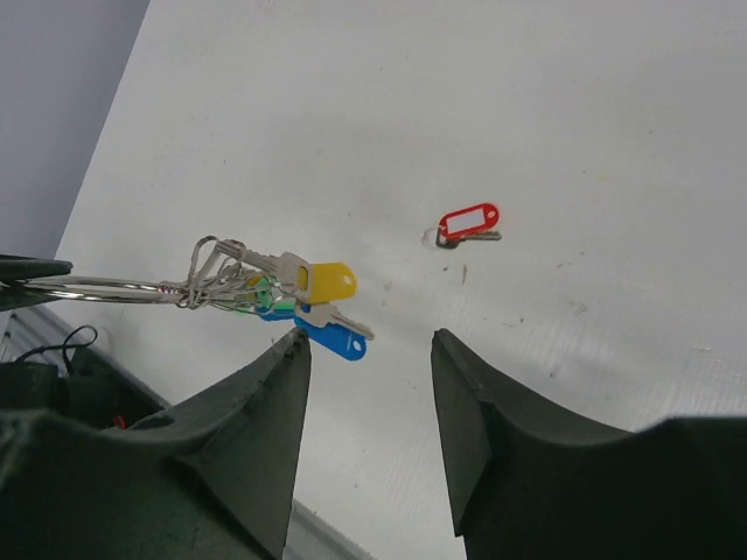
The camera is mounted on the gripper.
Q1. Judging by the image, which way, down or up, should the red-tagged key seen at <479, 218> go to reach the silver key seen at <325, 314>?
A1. down

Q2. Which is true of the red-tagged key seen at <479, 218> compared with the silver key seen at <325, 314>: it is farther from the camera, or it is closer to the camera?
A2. farther

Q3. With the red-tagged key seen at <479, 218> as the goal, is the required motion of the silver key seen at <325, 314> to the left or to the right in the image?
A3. right

